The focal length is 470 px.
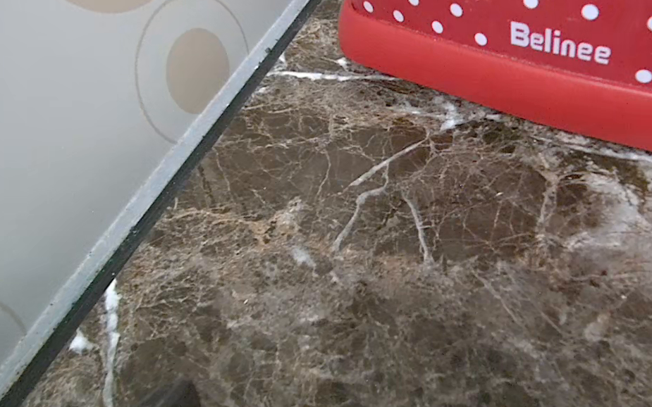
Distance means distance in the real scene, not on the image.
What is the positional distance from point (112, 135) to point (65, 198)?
41 mm

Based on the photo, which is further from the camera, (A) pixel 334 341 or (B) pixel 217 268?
(B) pixel 217 268

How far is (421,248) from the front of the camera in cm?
21.0

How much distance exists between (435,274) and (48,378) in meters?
0.166

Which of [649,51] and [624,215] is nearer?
[649,51]

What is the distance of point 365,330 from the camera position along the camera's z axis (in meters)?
0.199

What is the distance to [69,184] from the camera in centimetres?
30.7

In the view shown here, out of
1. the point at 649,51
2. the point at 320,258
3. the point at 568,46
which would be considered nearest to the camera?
the point at 649,51

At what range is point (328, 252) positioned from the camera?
0.225 metres

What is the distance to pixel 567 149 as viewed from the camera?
0.693 ft

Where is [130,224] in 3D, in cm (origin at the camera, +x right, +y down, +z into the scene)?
(-12.0, 1.0, 34.3)

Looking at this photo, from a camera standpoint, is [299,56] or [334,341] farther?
[299,56]

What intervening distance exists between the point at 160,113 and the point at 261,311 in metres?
0.180

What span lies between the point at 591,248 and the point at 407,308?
0.262 feet

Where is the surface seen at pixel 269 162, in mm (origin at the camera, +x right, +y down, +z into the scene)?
(-28, -22, 268)

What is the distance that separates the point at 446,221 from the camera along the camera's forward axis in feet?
0.699

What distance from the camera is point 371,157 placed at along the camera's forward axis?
0.249 metres

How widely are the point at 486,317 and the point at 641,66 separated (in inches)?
4.41

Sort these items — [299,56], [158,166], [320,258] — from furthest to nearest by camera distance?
[158,166]
[299,56]
[320,258]

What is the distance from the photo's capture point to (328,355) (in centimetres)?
19.8

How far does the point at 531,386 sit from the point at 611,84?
0.385 feet

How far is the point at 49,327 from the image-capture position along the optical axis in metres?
0.315

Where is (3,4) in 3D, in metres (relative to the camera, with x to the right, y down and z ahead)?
(-0.151, -0.092, 0.257)
